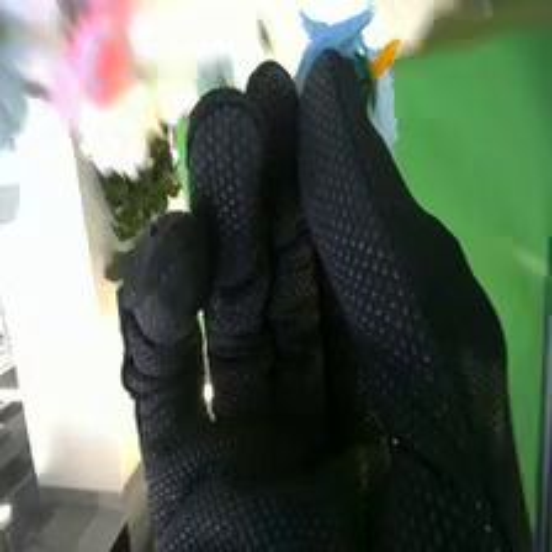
Q: distance from camera to pixel (x=166, y=190)? Use feet.
A: 9.5 ft
Q: distance from camera to pixel (x=102, y=501)? Use feet.
A: 9.3 ft
Q: distance from camera to pixel (x=55, y=405)? Use feet.
A: 9.1 ft
